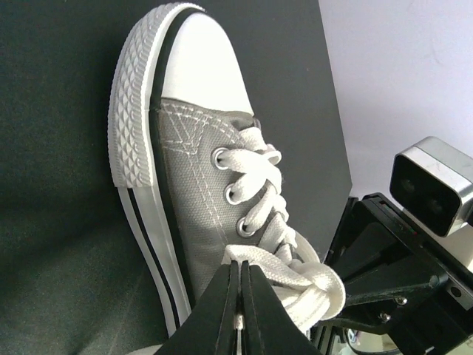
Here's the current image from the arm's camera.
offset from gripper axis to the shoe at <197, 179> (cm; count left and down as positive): [1.7, -2.1]
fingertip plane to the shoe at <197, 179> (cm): 3.2
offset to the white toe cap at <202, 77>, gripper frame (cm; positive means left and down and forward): [1.6, -5.7, 6.0]
